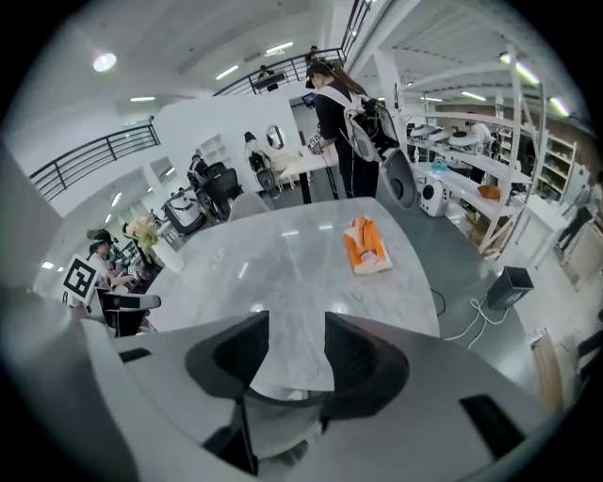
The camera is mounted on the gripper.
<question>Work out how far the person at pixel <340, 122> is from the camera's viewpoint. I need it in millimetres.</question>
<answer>about 731 millimeters</answer>
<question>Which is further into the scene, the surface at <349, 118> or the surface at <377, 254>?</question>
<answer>the surface at <349, 118></answer>
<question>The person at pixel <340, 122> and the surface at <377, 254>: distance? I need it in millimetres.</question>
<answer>about 918 millimeters</answer>
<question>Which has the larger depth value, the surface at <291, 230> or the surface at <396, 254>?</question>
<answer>the surface at <291, 230></answer>
